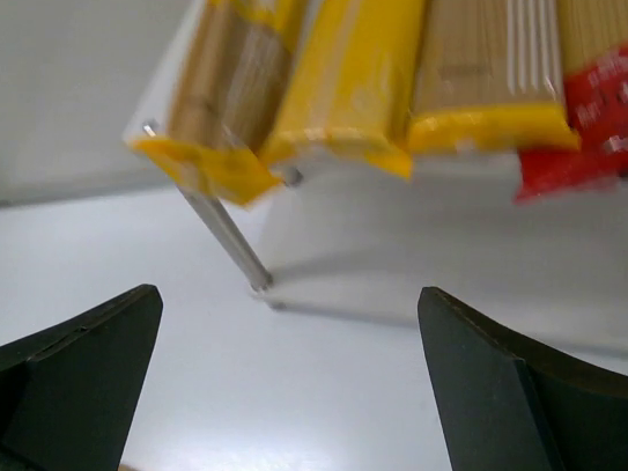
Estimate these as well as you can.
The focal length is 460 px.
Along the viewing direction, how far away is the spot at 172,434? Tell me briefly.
About 569 millimetres from the camera.

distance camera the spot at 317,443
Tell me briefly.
530 millimetres, roughly.

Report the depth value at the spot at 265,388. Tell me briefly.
It's about 575 millimetres away.

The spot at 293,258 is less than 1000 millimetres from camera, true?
Yes

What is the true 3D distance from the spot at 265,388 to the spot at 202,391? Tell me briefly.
approx 86 millimetres

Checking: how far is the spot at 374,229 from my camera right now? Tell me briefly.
584 millimetres.

